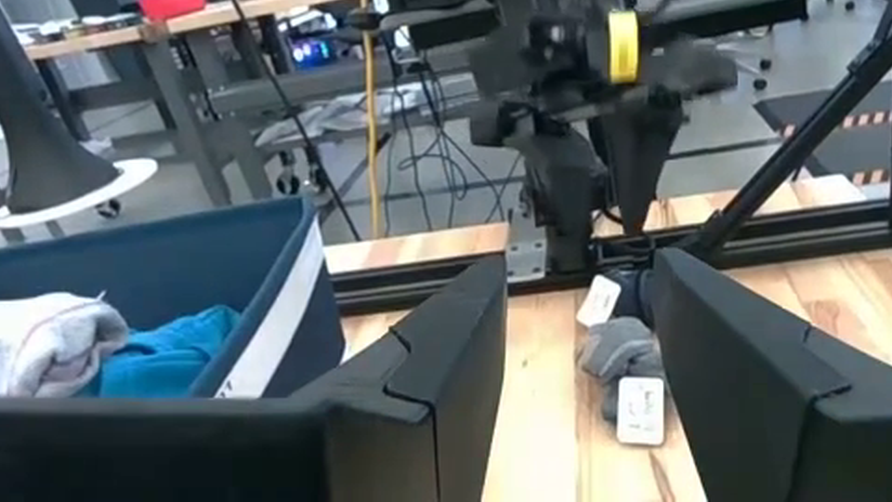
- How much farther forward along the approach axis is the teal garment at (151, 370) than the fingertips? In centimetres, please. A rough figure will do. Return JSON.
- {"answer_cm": 15}
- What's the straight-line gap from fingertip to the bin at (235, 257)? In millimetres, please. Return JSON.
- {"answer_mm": 333}
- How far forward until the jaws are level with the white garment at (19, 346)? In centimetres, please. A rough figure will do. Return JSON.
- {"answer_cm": 12}
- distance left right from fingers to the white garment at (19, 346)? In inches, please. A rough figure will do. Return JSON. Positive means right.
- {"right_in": -9}
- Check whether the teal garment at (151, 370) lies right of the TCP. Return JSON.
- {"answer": false}
